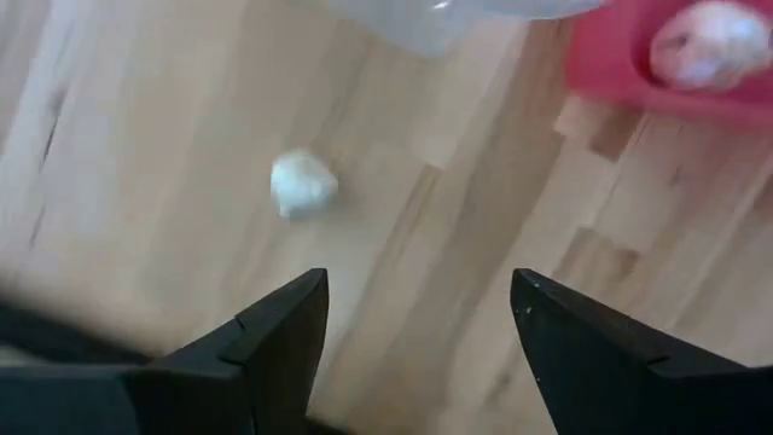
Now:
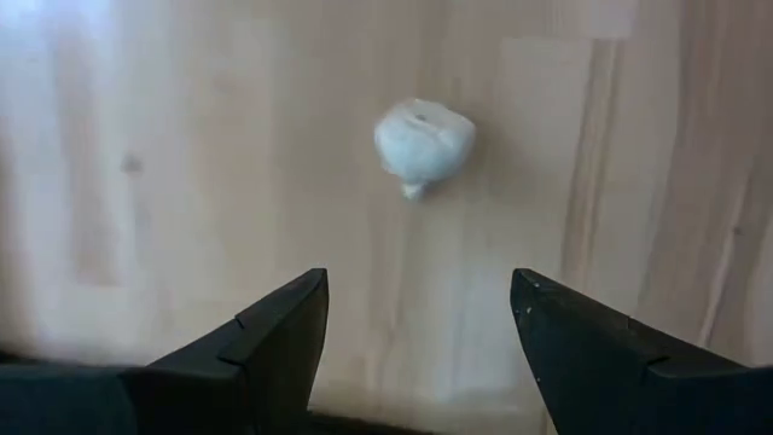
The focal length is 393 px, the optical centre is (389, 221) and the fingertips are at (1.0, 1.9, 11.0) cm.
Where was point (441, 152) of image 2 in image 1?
[311, 196]
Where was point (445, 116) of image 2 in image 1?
[321, 171]
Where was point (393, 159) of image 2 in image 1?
[278, 189]
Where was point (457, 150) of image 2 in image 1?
[321, 198]
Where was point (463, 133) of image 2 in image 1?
[328, 185]
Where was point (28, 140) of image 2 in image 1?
out of view
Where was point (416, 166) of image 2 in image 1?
[293, 199]
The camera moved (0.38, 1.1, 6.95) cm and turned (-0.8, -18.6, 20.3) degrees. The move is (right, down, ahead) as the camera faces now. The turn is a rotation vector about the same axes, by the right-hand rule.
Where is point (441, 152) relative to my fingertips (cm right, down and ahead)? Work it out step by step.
In image 1: (311, 196)
Lens distortion: small
Corrected for the turn = (311, 196) rotated by (0.8, 18.6, -20.3) degrees = (432, 197)
Parallax in y = 197 − 152 = 45 px
Pixels from centre = 197 − 221 = -24 px
Depth = (focal length × move down − pixels from centre × move ahead) / parallax = (393 × 1.1 − (-24) × 6.95) / 45 = (432.3 − (-166.8)) / 45 = 599.1 / 45 = 13.3 cm
Right of the camera = (x − centre x) × depth / focal length = (441 − 389) × 13.3 / 393 = 1.8 cm
Down from the camera = (y − centre y) × depth / focal length = (152 − 221) × 13.3 / 393 = -2.3 cm
Offset = (right, down, depth) − fingertips = (1.8, -2.3, 13.3) − (1.0, 1.9, 11.0) = (0.8, -4.2, 2.3) cm
Would closing now pinch that exact spot? no
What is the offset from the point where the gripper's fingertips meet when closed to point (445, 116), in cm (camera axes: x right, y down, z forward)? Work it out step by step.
In image 1: (321, 171)
Lens distortion: small
Corrected for the turn = (321, 171) rotated by (0.8, 18.6, -20.3) degrees = (433, 170)
Parallax in y = 170 − 116 = 54 px
Pixels from centre = 170 − 221 = -51 px
Depth = (focal length × move down − pixels from centre × move ahead) / parallax = (393 × 1.1 − (-51) × 6.95) / 54 = (432.3 − (-354.45)) / 54 = 786.75 / 54 = 14.6 cm
Right of the camera = (x − centre x) × depth / focal length = (445 − 389) × 14.6 / 393 = 2.1 cm
Down from the camera = (y − centre y) × depth / focal length = (116 − 221) × 14.6 / 393 = -3.9 cm
Offset = (right, down, depth) − fingertips = (2.1, -3.9, 14.6) − (1.0, 1.9, 11.0) = (1.1, -5.8, 3.6) cm
Would closing now pinch that exact spot? no
